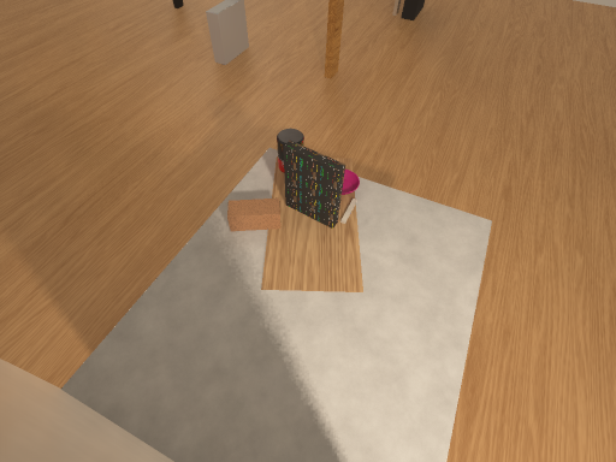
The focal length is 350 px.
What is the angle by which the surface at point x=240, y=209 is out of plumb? 89°
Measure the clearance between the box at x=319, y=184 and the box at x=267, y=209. 2.9 centimetres
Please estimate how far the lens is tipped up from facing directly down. 38°
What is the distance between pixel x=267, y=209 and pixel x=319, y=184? 14.4 centimetres
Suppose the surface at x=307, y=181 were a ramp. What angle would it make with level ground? 90°
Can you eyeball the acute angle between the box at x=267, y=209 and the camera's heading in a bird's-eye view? 83°
